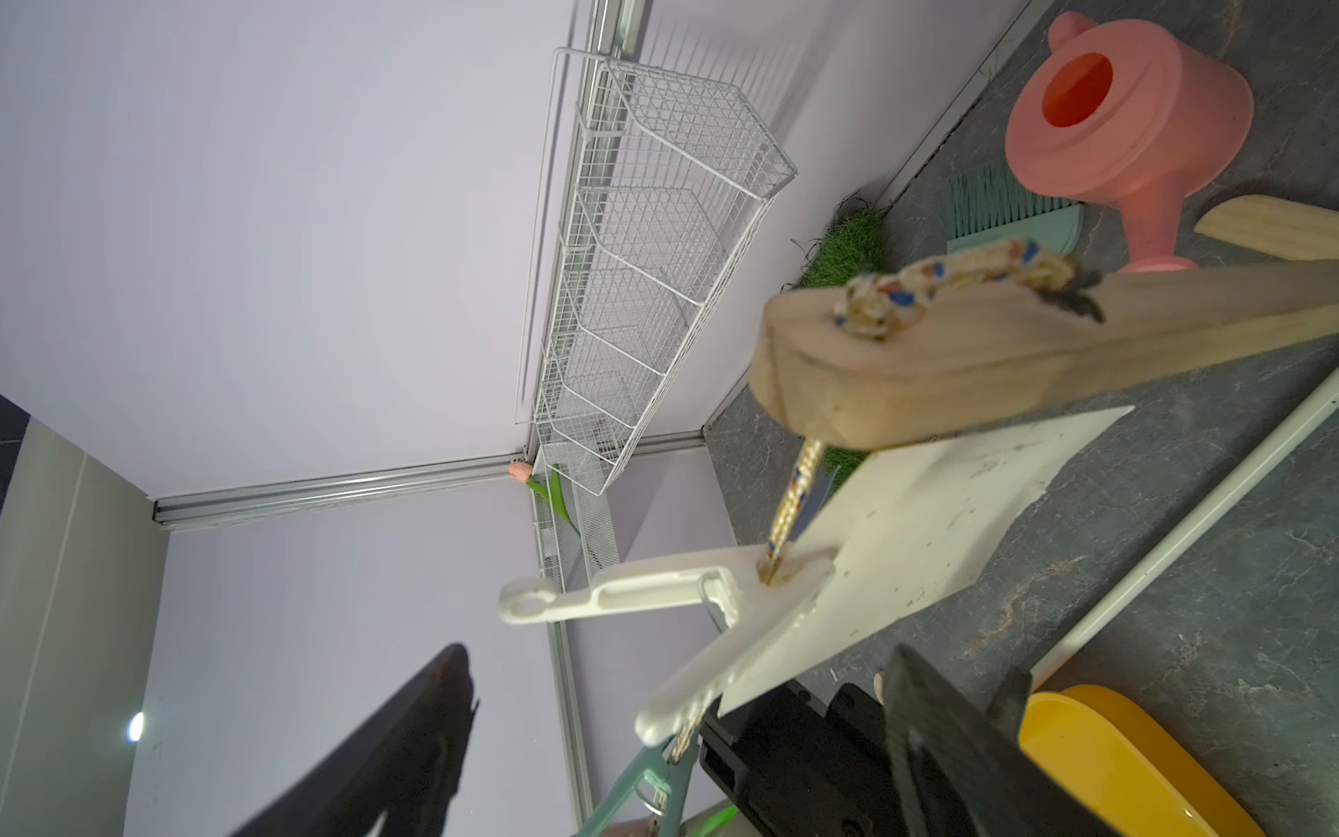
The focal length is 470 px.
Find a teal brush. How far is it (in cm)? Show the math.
Location: (992, 210)
Edge pixels: (944, 205), (1081, 206)
Size in pixels = sqrt((1081 - 944)^2 + (206 - 205)^2) = 137 px
Real size: about 12.6 cm
Depth = focal length * real size / size in pixels = 470 * 12.6 / 137 = 43.2 cm
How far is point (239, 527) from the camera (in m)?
0.780
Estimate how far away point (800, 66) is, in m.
0.408
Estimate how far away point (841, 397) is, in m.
0.066
